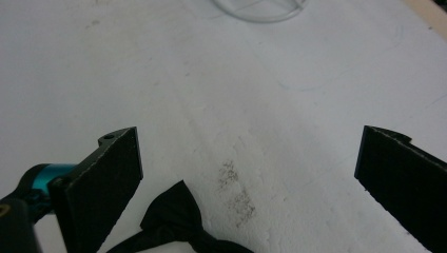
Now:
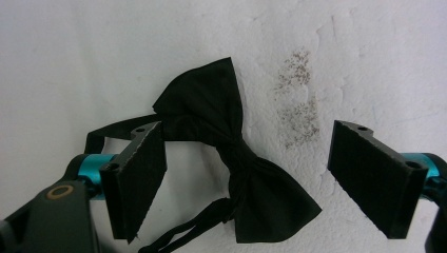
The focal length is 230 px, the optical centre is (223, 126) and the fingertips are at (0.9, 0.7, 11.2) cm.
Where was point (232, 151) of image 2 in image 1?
[199, 240]
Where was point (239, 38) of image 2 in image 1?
[187, 164]
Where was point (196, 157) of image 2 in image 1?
out of view
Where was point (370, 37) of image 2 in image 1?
[265, 141]
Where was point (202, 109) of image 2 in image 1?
[173, 217]
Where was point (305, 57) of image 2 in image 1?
[231, 164]
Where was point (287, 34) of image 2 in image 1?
[216, 153]
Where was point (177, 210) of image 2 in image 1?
out of view
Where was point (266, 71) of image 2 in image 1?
[209, 180]
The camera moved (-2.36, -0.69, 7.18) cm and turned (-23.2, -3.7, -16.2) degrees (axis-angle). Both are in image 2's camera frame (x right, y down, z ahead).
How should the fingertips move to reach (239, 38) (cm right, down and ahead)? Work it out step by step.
Match in image 1: (187, 164)
Lens distortion: small
Corrected for the turn = (187, 164) rotated by (23.2, 3.7, 16.2) degrees = (206, 61)
Parallax in x = 206 - 239 = -33 px
Pixels from centre = 206 - 223 = -17 px
Depth = (focal length · move right - pixels from centre · move ahead) / parallax = (230 · (-2.36) - (-17) · 7.18) / (-33) = (-542.8 - (-122.06)) / (-33) = -420.74 / (-33) = 12.7 cm
Right of the camera = (x - centre x) · depth / focal length = (239 - 223) · 12.7 / 230 = 0.9 cm
Down from the camera = (y - centre y) · depth / focal length = (38 - 126) · 12.7 / 230 = -4.9 cm
From the fingertips = (right, down, depth) - fingertips = (0.9, -4.9, 12.7) - (0.9, 0.7, 11.2) = (0.0, -5.6, 1.5) cm
Would the fingertips close on that exact spot? no
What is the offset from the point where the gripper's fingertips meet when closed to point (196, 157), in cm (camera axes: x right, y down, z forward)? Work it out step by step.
Match in image 1: out of view, so can't triangulate
Depth ≈ 12.8 cm
Right of the camera = (x - centre x) · depth / focal length = (196 - 223) · 12.8 / 230 = -1.5 cm
Down from the camera = (y - centre y) · depth / focal length = (157 - 126) · 12.8 / 230 = 1.7 cm
From the fingertips = (right, down, depth) - fingertips = (-1.5, 1.7, 12.8) - (0.9, 0.7, 11.2) = (-2.4, 1.0, 1.6) cm
Would the fingertips close on that exact spot? maybe
